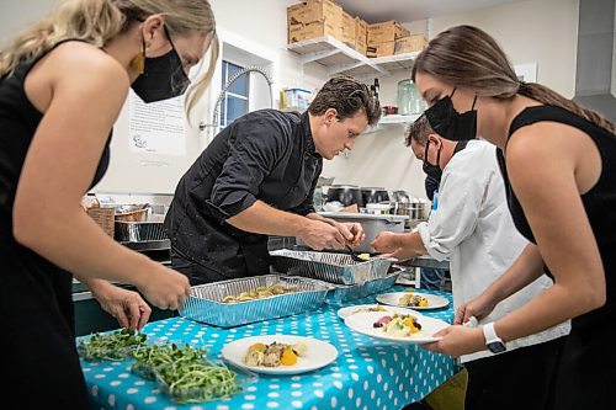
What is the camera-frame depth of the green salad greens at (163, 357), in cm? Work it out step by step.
Edges: (132, 366), (206, 351)
Physical span across the view: about 15.1 cm
Span in the image = sqrt((206 - 132)^2 + (366 - 351)^2) = 76 px
Focal length: about 490 px
Distance from the camera = focal length * physical span / span in the image = 490 * 15.1 / 76 = 97.4 cm
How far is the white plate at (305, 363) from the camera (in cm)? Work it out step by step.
Edges: (221, 354), (338, 354)
Physical span across the view: about 25.4 cm
Span in the image = 338 - 221 = 117 px
Distance from the camera = focal length * physical span / span in the image = 490 * 25.4 / 117 = 106.4 cm
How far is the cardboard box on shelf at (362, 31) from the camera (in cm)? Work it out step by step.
Edges: (361, 19), (362, 44)
Physical span across the view: about 20.4 cm
Span in the image = sqrt((362 - 361)^2 + (44 - 19)^2) = 25 px
Distance from the camera = focal length * physical span / span in the image = 490 * 20.4 / 25 = 399.8 cm
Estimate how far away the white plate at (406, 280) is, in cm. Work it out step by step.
Edges: (396, 279), (417, 282)
Physical span across the view: about 12.4 cm
Span in the image = sqrt((417 - 396)^2 + (282 - 279)^2) = 21 px
Distance from the camera = focal length * physical span / span in the image = 490 * 12.4 / 21 = 289.3 cm
